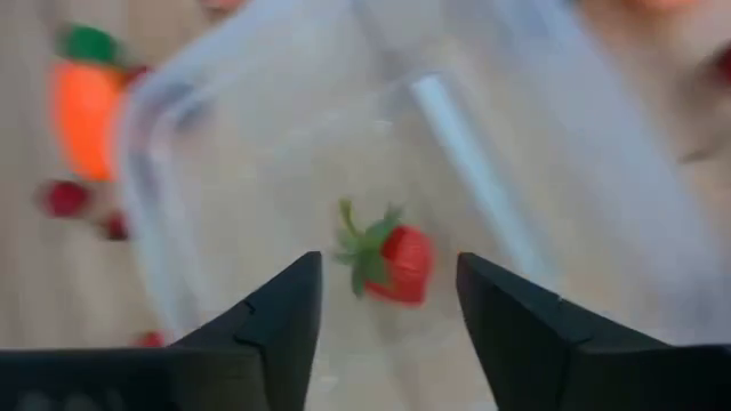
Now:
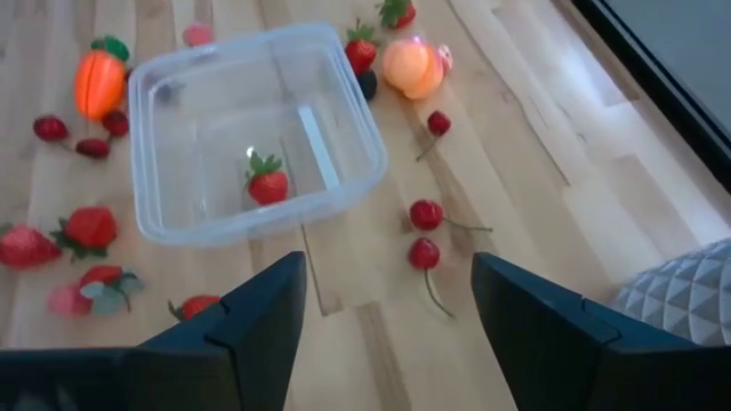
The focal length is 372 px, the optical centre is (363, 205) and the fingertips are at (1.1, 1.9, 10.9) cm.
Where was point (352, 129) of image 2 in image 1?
[537, 113]
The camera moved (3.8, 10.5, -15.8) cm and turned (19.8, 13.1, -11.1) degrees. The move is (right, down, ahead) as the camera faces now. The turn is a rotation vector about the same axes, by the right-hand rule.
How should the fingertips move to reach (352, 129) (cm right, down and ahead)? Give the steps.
Match in image 1: (537, 113)
Lens distortion: small
Without the rotation = (537, 113) rotated by (-19.8, -13.1, 11.1) degrees = (441, 270)
Shift in y = 270 − 129 = 141 px
Pixels from centre = 270 − 205 = 65 px
Depth = (focal length × move down − pixels from centre × move ahead) ÷ shift = (372 × 10.5 − 65 × (-15.8)) ÷ 141 = (3906 − (-1027)) ÷ 141 = 4933 ÷ 141 = 35.0 cm
Right of the camera = (x − centre x) × depth ÷ focal length = (352 − 363) × 35.0 ÷ 372 = -1.0 cm
Down from the camera = (y − centre y) × depth ÷ focal length = (129 − 205) × 35.0 ÷ 372 = -7.2 cm
From the fingertips = (right, down, depth) − fingertips = (-1.0, -7.2, 35.0) − (1.1, 1.9, 10.9) = (-2.1, -9.1, 24.1) cm
Between the fingers? no
